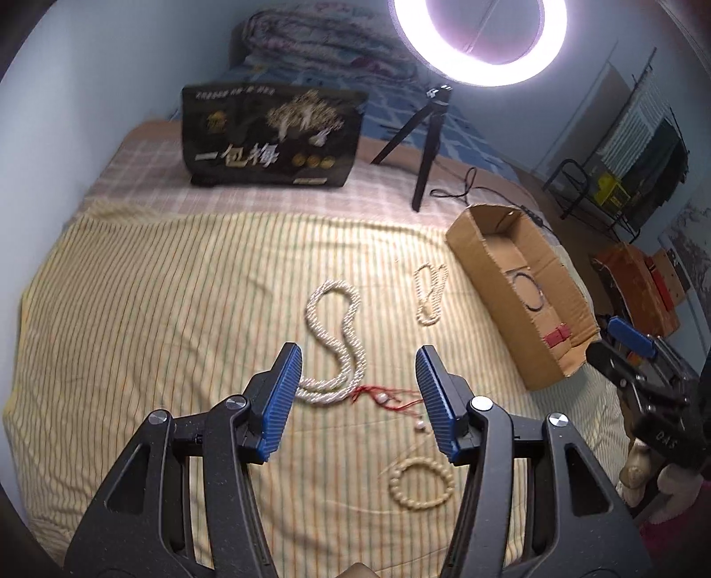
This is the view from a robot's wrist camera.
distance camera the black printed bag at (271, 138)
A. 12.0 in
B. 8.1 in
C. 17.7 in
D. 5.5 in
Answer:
A
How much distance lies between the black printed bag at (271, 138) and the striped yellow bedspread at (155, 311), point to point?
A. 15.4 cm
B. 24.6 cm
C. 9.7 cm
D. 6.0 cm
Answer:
B
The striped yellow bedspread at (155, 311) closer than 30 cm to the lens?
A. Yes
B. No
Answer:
A
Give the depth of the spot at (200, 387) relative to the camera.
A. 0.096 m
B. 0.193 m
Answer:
B
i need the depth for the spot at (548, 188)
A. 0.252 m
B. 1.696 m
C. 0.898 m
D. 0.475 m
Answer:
B
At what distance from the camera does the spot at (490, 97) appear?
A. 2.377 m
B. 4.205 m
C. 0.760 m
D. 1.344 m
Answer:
D
